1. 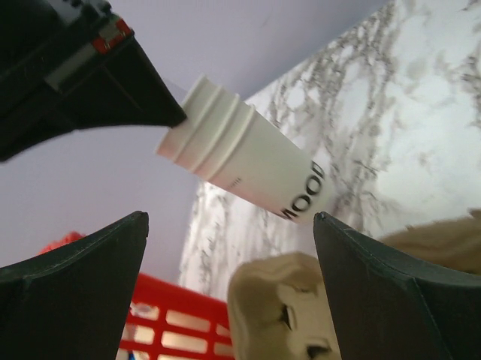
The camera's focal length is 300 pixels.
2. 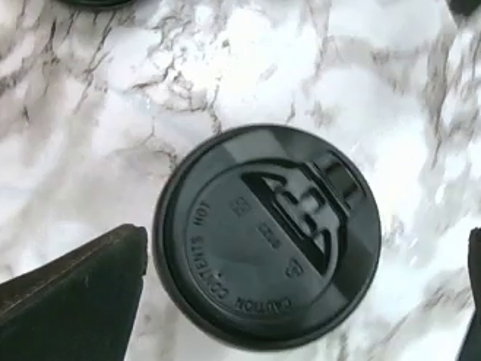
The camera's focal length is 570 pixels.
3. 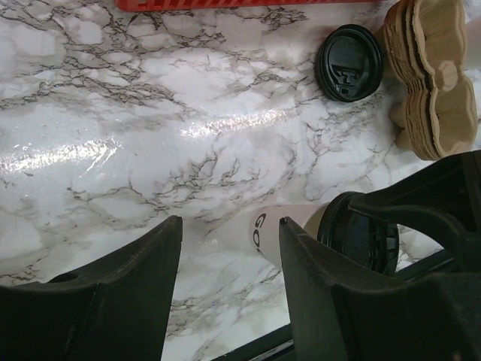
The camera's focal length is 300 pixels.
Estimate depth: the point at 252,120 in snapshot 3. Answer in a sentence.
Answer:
The distance between the lens and the point at 252,120 in snapshot 3 is 34.5 cm.
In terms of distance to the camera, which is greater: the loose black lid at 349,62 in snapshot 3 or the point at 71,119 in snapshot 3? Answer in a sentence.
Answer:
Of the pair the loose black lid at 349,62 in snapshot 3 and the point at 71,119 in snapshot 3, the one farther out is the loose black lid at 349,62 in snapshot 3.
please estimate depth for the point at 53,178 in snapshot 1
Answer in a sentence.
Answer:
From the look of it, the point at 53,178 in snapshot 1 is 48.0 cm from the camera.
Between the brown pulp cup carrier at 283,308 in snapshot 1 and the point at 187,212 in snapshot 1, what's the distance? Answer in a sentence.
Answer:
In the real scene, the brown pulp cup carrier at 283,308 in snapshot 1 and the point at 187,212 in snapshot 1 are separated by 40.2 cm, point to point.
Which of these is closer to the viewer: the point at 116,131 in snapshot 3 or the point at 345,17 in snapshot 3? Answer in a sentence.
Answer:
Of the point at 345,17 in snapshot 3 and the point at 116,131 in snapshot 3, the one nearer the lens is the point at 116,131 in snapshot 3.
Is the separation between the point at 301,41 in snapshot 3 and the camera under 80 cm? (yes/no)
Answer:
yes
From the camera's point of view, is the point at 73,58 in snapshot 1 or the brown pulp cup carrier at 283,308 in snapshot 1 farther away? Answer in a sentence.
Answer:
Between the brown pulp cup carrier at 283,308 in snapshot 1 and the point at 73,58 in snapshot 1, the one lying at greater depth is the brown pulp cup carrier at 283,308 in snapshot 1.
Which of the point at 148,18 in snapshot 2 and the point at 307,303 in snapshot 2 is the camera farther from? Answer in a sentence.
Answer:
Given the point at 148,18 in snapshot 2 and the point at 307,303 in snapshot 2, the farther one from the lens is the point at 148,18 in snapshot 2.
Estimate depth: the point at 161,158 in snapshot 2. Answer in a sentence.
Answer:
The distance from the camera to the point at 161,158 in snapshot 2 is 34.0 cm.
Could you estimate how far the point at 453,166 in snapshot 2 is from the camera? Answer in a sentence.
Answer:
From the lens, the point at 453,166 in snapshot 2 is about 36.1 cm away.
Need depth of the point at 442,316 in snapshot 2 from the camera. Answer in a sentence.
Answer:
From where the picture was taken, the point at 442,316 in snapshot 2 is about 33.8 cm away.
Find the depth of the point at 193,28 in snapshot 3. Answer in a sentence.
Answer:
The z-distance from the camera to the point at 193,28 in snapshot 3 is 31.2 cm.
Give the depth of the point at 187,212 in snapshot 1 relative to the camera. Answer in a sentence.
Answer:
The range from the camera to the point at 187,212 in snapshot 1 is 62.2 cm.
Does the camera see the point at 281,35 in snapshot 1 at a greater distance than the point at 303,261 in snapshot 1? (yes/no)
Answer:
yes
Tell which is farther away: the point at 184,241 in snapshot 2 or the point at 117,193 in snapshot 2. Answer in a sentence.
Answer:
When the point at 184,241 in snapshot 2 and the point at 117,193 in snapshot 2 are compared by camera distance, the farther is the point at 117,193 in snapshot 2.
